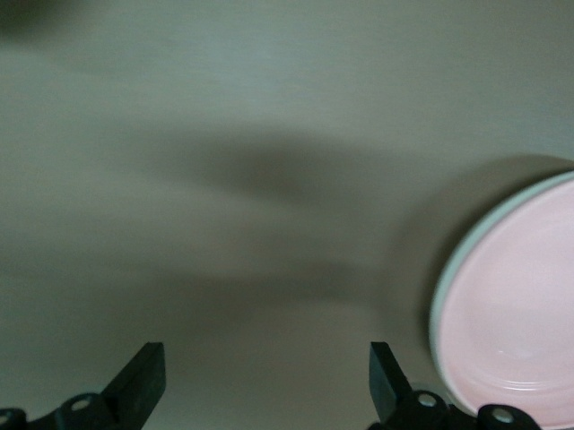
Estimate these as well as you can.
What direction, left or right, puts the gripper in line with the pink plate @ (519, 310)?
Answer: right
What is the forward (approach-axis) distance from the jaw tips to the pink plate @ (519, 310)?
Answer: 87 mm
